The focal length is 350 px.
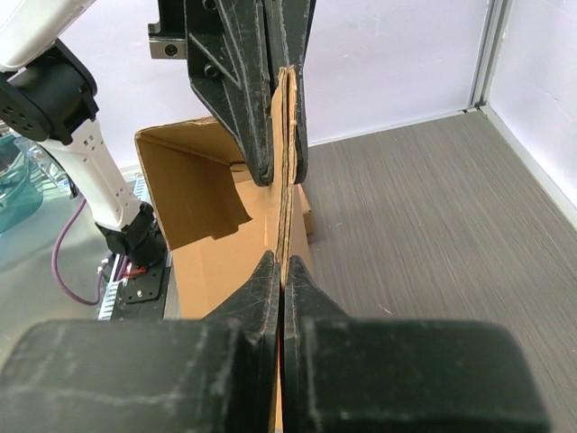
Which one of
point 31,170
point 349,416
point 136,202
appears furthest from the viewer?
point 31,170

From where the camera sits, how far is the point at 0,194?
32.44 inches

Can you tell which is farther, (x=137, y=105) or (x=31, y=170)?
(x=31, y=170)

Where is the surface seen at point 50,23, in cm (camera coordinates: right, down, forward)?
(-21.2, -17.1, 31.0)

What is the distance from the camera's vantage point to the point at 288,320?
0.079 metres

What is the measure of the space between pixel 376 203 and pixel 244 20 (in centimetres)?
58.1

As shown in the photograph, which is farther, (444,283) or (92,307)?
(92,307)

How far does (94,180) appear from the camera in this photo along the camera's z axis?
20.25 inches

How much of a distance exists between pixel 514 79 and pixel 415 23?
0.230m

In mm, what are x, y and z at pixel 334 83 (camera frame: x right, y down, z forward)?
(101, -296, 787)

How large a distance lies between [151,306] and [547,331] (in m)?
0.622

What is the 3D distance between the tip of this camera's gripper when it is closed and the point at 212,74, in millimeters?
91

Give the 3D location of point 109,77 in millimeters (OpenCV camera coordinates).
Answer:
(-377, -291, 732)

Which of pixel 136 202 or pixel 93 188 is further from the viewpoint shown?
pixel 136 202

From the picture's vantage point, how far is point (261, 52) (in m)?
0.132

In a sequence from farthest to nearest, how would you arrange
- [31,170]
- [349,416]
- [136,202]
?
[31,170] → [136,202] → [349,416]

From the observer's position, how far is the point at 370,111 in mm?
848

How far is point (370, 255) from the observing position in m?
0.610

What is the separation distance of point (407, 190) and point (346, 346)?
692 mm

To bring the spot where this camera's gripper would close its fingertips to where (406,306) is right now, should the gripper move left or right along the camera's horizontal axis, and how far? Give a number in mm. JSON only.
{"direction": "right", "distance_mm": 181}

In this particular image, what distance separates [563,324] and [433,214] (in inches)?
9.75

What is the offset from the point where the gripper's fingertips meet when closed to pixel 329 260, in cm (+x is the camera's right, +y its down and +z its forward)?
(7.2, 5.9, 47.1)

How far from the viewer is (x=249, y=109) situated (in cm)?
14.0

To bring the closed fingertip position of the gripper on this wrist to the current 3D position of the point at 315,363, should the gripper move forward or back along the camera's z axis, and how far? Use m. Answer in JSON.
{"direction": "back", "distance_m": 0.116}

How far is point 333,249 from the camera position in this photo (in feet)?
2.080

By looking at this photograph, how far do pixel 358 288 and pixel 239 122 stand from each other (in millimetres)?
473

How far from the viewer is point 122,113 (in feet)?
2.618
